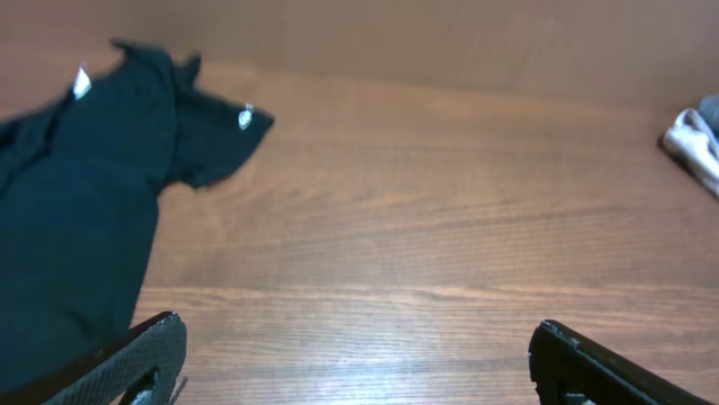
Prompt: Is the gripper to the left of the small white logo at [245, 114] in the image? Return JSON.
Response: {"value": false}

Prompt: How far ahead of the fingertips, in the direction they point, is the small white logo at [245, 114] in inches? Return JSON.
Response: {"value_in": 15.5}

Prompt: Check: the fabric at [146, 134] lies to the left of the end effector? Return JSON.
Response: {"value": true}

